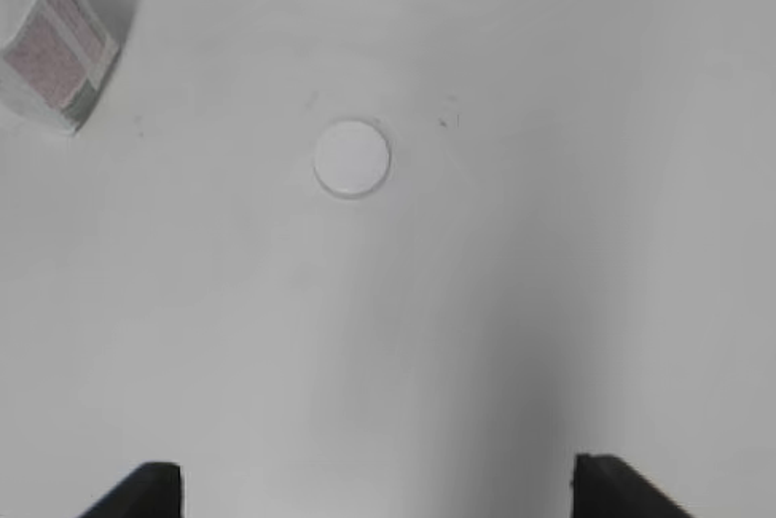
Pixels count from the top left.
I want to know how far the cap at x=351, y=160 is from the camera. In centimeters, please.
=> 40.3 cm
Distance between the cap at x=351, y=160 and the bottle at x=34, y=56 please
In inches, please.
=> 5.9 in
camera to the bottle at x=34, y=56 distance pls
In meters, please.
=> 0.334 m
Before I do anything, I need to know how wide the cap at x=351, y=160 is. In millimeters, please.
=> 40 mm
